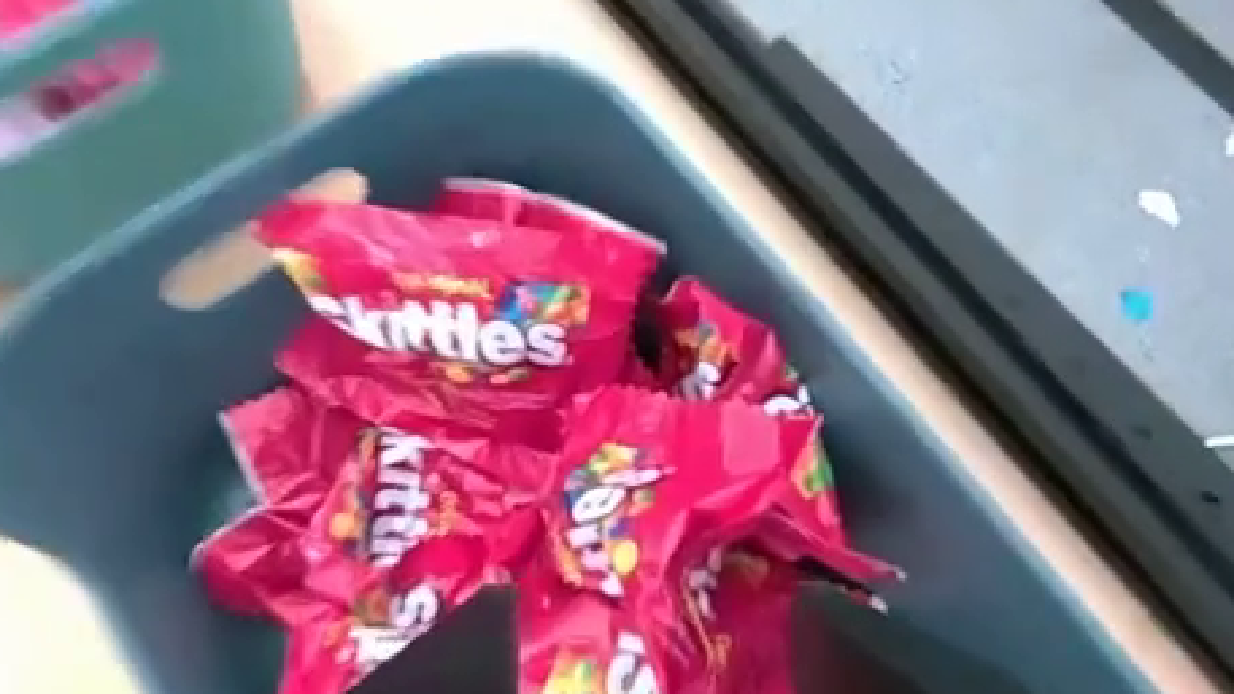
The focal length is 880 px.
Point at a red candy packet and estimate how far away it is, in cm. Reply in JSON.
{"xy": [471, 325], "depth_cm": 17.1}
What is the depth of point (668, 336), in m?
0.17
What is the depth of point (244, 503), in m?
0.22
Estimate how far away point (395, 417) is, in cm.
20.4
